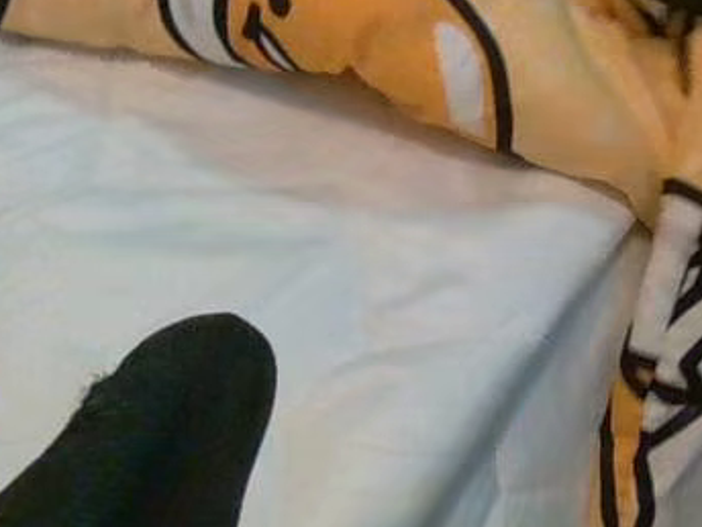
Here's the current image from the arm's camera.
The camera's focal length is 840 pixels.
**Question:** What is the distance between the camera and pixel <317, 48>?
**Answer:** Roughly 31.6 cm from the viewpoint.

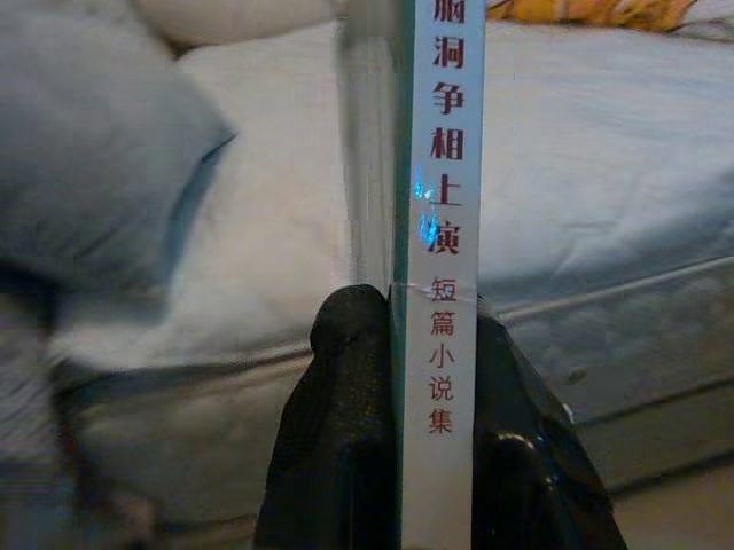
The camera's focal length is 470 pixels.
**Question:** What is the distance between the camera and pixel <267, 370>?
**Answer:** Roughly 44.5 cm from the viewpoint.

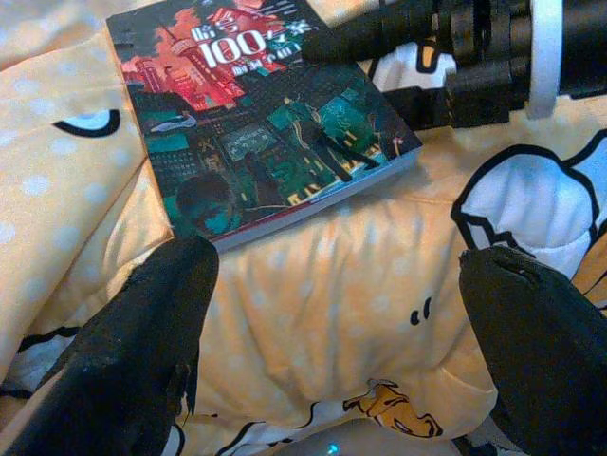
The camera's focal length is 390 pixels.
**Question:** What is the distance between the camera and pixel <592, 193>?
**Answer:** Roughly 24.9 cm from the viewpoint.

